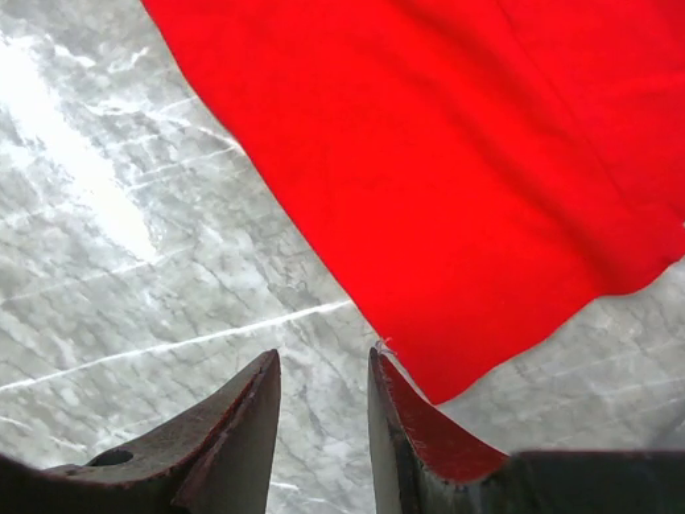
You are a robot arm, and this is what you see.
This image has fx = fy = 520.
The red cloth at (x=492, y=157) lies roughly 0.13 meters from the fingertips.
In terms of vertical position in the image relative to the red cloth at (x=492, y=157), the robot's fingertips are further down.
